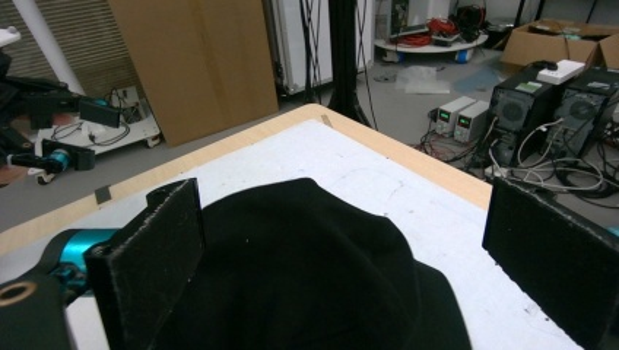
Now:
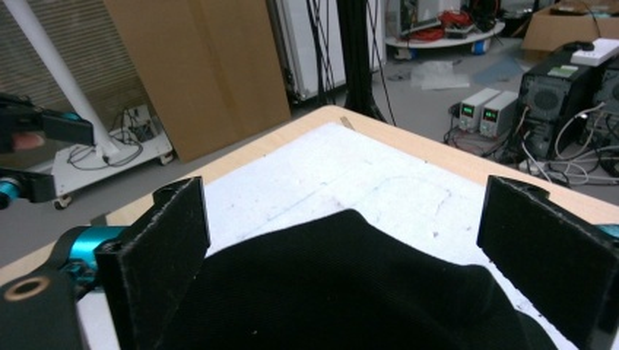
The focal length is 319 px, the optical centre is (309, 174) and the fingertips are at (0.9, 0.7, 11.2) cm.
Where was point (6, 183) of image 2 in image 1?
[60, 153]
